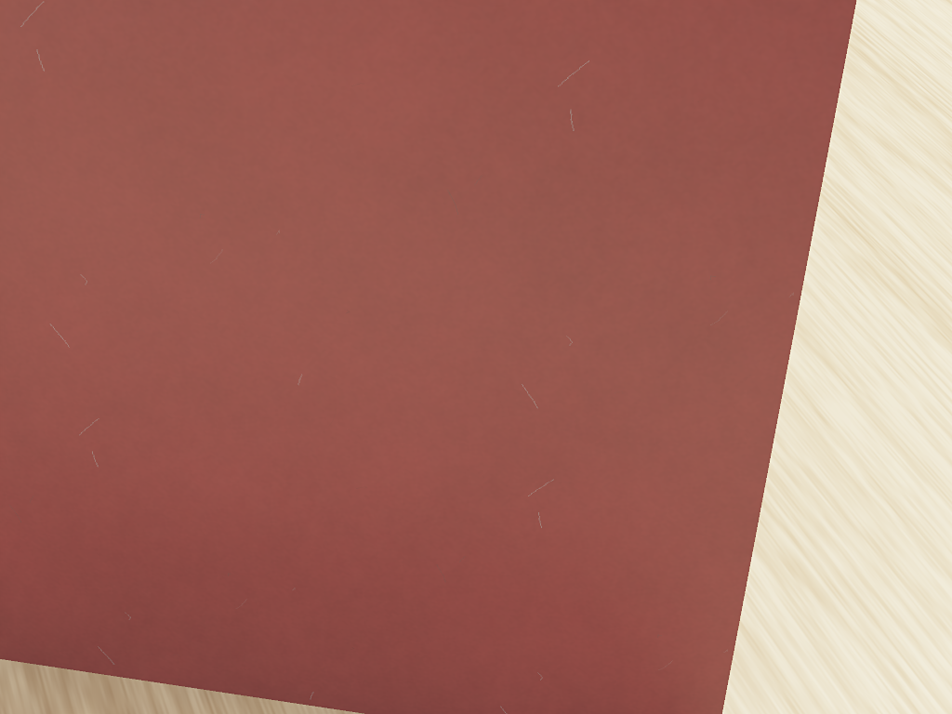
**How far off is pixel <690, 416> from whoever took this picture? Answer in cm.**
24.3cm.

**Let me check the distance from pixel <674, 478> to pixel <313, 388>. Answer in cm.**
5.4cm.

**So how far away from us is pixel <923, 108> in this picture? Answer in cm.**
46.0cm.

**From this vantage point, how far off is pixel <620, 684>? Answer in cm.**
27.9cm.

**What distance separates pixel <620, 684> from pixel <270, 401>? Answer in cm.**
7.5cm.

